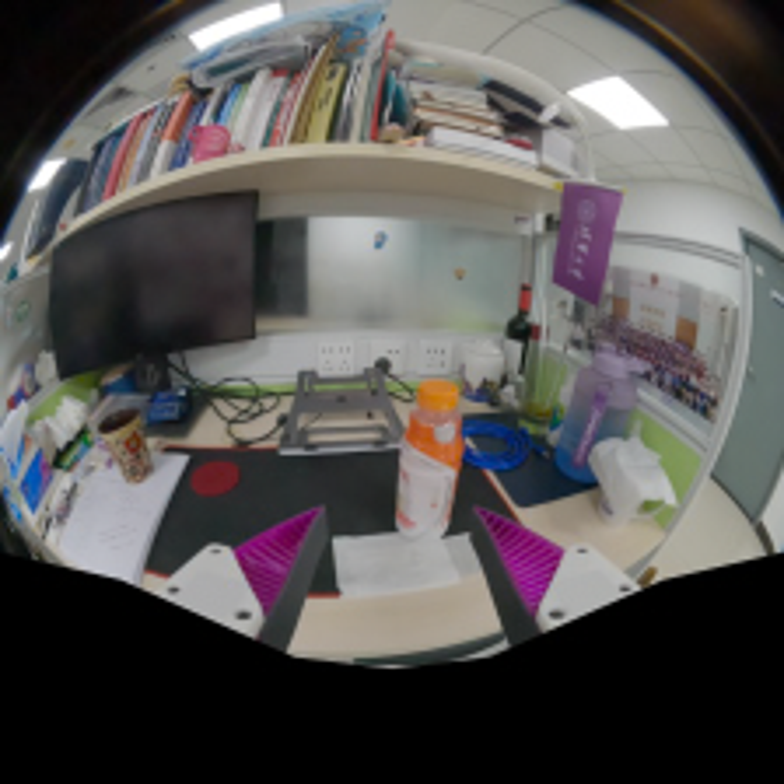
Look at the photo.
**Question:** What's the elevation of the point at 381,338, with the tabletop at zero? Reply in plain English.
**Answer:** Measured up from the tabletop, the point at 381,338 is at 13.4cm.

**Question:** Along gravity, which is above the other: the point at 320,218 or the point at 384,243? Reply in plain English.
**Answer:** The one that's higher is the point at 320,218.

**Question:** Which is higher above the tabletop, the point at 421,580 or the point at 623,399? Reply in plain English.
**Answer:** The one that's higher is the point at 623,399.

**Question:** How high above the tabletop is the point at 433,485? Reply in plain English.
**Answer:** Measured up from the tabletop, the point at 433,485 is at 10.4cm.

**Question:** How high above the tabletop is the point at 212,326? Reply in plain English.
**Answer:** The point at 212,326 is 19.2cm above the tabletop.

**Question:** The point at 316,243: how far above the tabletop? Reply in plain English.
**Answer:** Relative to the tabletop, the height of the point at 316,243 is 34.7cm.

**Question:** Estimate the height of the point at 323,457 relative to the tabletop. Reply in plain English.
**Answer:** Measured up from the tabletop, the point at 323,457 is at 0.0cm.

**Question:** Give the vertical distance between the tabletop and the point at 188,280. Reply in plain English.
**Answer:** The point at 188,280 is 29.5cm above the tabletop.

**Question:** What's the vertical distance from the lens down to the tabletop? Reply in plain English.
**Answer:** The camera is 30.4cm above the tabletop.

